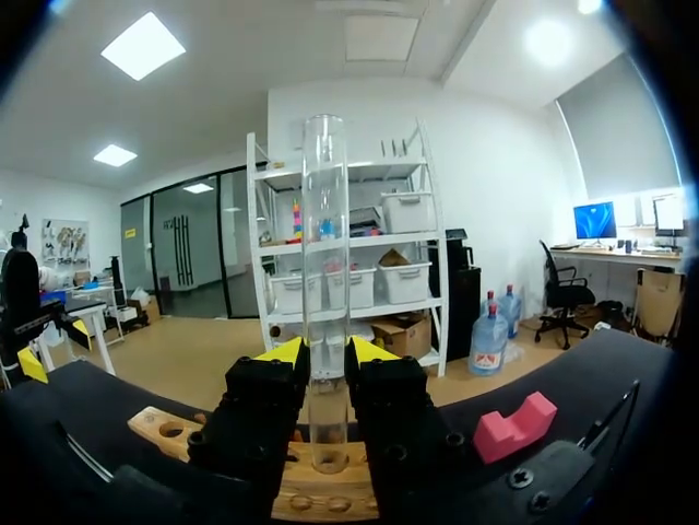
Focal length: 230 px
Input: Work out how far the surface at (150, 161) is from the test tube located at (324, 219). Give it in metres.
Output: approx 4.36 m
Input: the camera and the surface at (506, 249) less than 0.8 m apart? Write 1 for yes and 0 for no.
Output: 0
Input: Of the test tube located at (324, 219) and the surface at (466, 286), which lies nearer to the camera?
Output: The test tube located at (324, 219) is in front.
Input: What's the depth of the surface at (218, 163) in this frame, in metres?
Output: Approximately 3.03 m.
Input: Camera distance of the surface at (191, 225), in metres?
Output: It's 3.16 m away.
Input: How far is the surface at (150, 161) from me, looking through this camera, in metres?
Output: Close to 2.73 m.
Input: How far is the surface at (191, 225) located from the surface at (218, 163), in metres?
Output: I'd say 1.07 m.
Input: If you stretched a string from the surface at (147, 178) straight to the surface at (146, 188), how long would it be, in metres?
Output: 0.19 m or so.
